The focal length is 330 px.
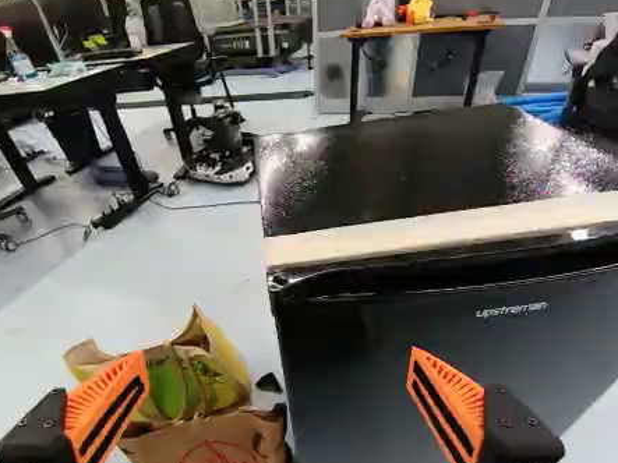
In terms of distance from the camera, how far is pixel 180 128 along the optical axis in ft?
7.892

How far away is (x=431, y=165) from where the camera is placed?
470mm

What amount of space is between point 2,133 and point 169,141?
1.296m

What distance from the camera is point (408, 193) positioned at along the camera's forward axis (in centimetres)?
41.2

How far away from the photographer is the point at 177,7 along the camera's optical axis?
2.249 metres

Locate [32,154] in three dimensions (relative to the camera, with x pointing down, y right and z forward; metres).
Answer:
(-0.786, -2.774, 3.221)

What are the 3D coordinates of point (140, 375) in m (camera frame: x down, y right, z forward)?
(0.077, -0.091, 0.162)

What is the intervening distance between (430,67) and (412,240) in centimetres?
313.6

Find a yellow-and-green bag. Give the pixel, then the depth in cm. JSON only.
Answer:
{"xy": [193, 380], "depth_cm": 86.0}

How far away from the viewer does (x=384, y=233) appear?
348 mm

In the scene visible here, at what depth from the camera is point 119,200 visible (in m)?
2.036

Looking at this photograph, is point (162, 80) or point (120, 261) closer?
point (120, 261)

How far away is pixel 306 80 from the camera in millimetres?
4979

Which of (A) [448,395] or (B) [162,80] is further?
(B) [162,80]

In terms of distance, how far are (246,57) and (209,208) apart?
414.2cm

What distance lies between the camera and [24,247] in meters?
1.848

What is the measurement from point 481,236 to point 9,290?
2.073 meters

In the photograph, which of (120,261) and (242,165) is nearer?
(120,261)
